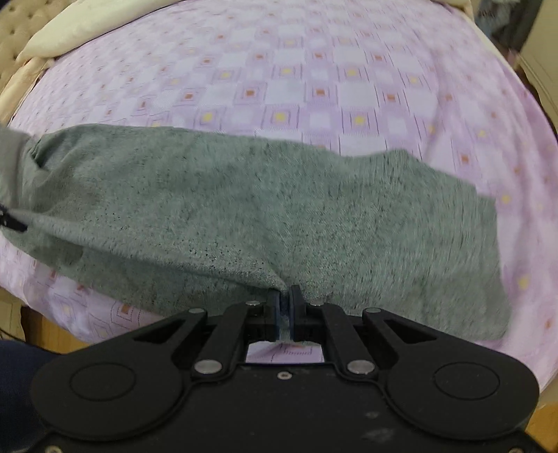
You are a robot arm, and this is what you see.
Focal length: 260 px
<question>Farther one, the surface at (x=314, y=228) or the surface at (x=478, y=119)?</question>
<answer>The surface at (x=478, y=119).</answer>
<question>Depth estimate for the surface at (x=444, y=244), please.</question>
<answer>17.4 cm.</answer>
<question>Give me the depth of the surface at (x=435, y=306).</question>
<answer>14.6 cm.</answer>
